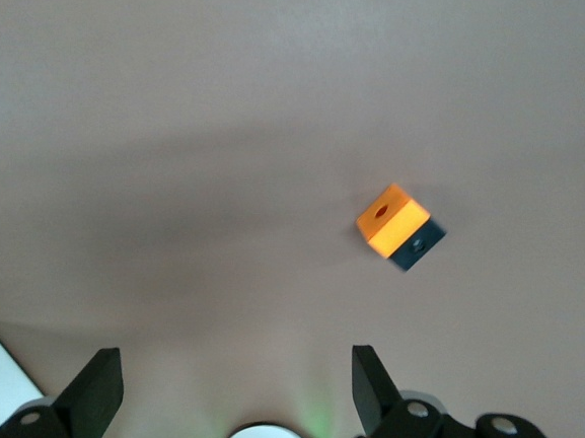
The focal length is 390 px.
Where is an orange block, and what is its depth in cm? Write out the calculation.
Pixel: (394, 215)
Endpoints: (368, 243), (412, 199)
Span in pixels = √((412 − 368)² + (243 − 199)²) = 62 px
Actual span ≈ 7.2 cm
Distance from the camera = focal length × actual span / span in pixels = 390 × 7.2 / 62 = 45.3 cm
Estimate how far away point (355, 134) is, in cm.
49.8
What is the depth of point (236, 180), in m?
0.521
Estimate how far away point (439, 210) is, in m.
0.529
